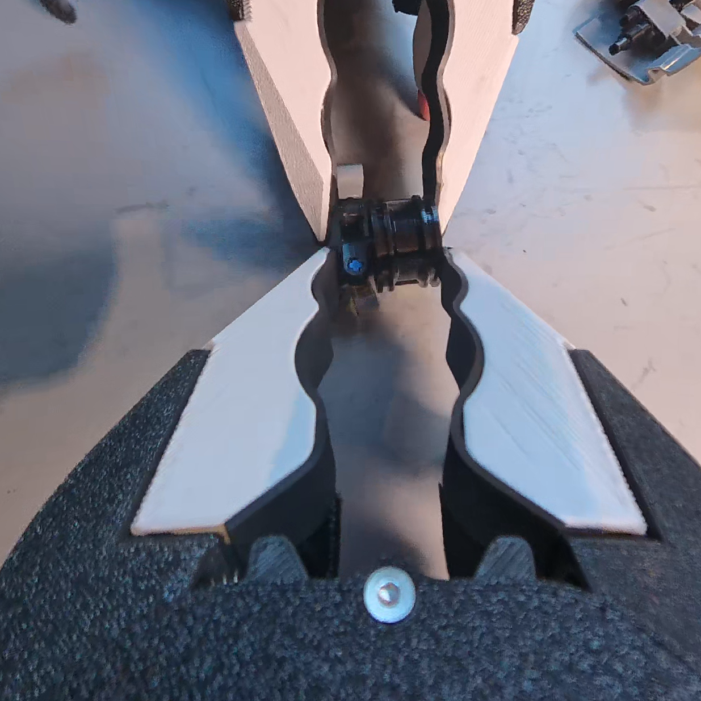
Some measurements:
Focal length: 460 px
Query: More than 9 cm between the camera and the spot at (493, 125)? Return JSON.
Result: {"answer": true}
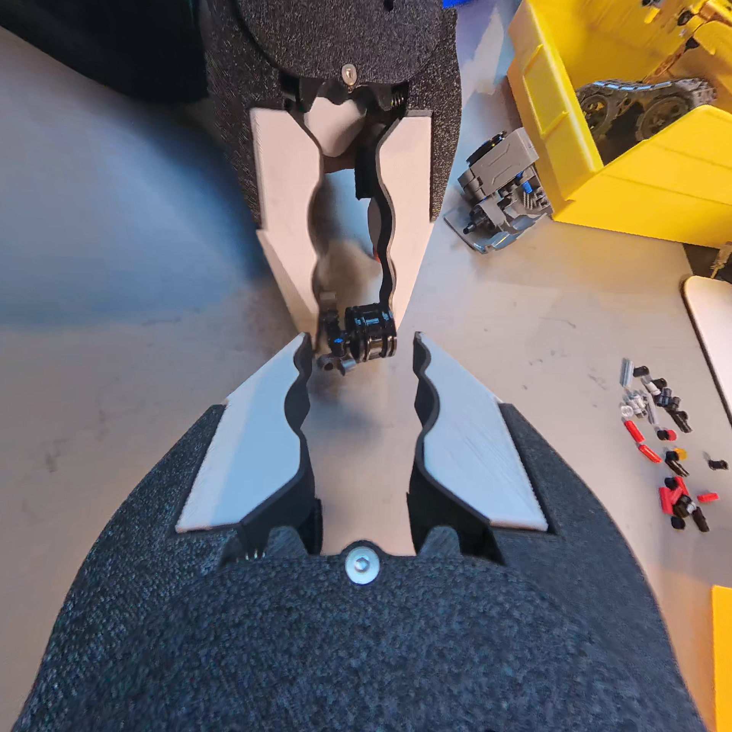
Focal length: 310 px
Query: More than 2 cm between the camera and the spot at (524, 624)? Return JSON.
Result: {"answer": true}
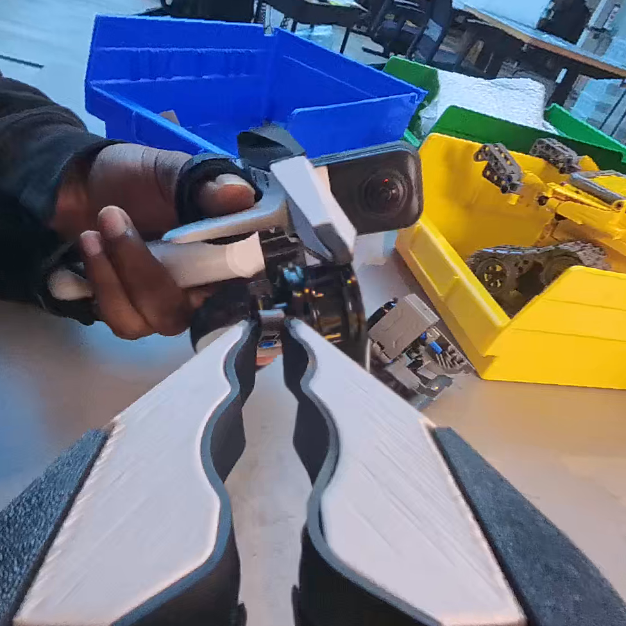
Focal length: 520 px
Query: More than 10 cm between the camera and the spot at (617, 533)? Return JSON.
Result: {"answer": true}
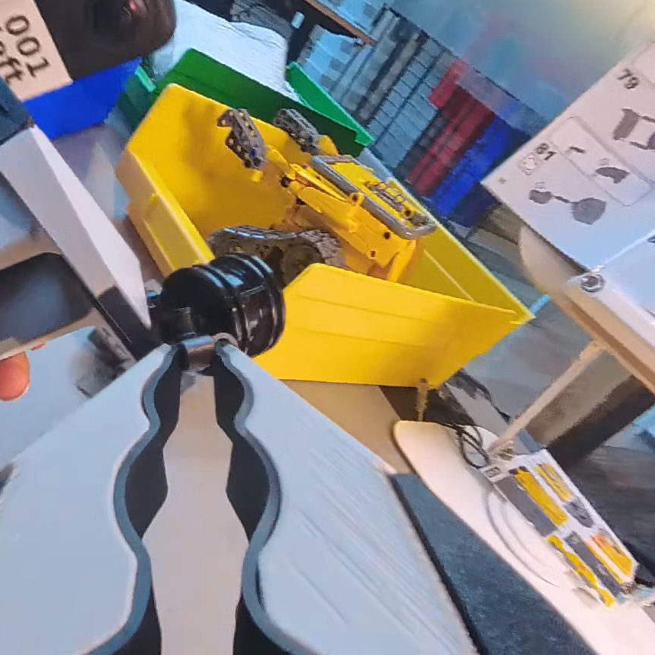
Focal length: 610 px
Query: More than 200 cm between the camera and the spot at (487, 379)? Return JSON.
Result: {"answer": true}
